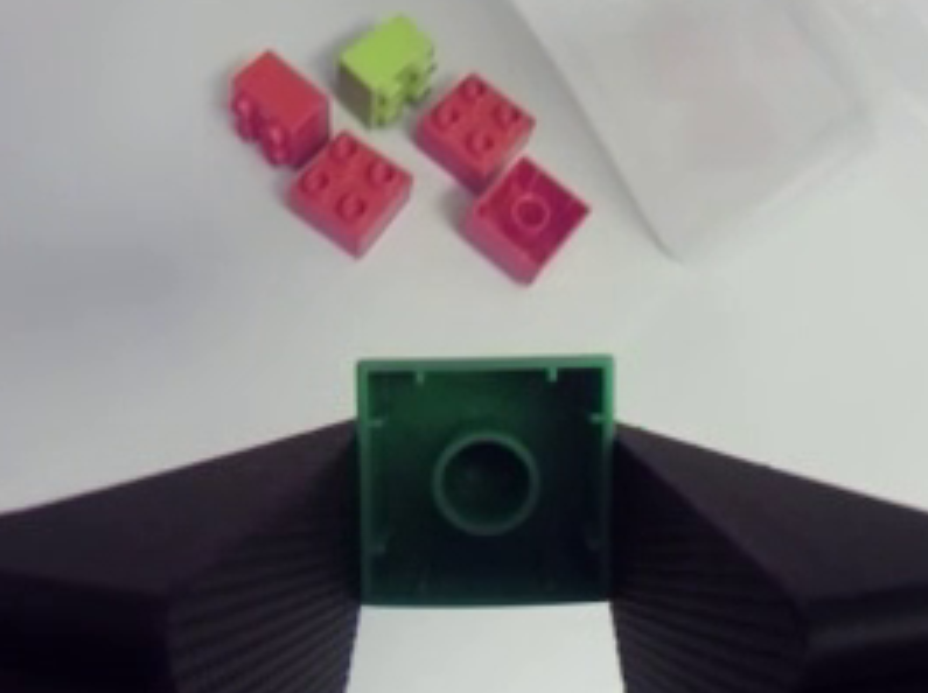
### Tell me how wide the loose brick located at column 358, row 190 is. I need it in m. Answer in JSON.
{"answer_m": 0.034}

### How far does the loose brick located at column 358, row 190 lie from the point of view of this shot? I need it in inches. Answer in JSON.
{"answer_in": 10.7}

